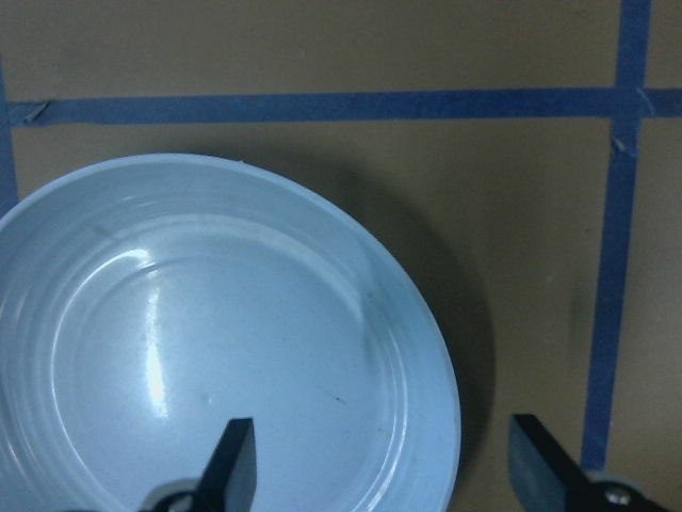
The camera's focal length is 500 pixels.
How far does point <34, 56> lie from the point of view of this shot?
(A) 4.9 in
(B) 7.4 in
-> B
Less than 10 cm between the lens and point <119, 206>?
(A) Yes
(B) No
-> B
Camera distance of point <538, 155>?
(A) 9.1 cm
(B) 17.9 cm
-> B
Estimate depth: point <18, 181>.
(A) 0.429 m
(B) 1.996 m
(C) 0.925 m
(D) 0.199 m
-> D
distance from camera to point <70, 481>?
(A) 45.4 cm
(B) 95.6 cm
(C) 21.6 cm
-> C
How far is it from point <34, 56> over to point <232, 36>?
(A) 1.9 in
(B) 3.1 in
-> B
